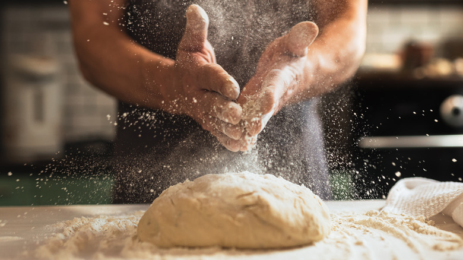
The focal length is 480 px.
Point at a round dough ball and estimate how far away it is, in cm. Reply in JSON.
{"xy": [235, 212], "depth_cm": 49.0}
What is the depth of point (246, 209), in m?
0.49
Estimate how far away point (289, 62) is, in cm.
63.8
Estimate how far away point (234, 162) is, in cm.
71.8
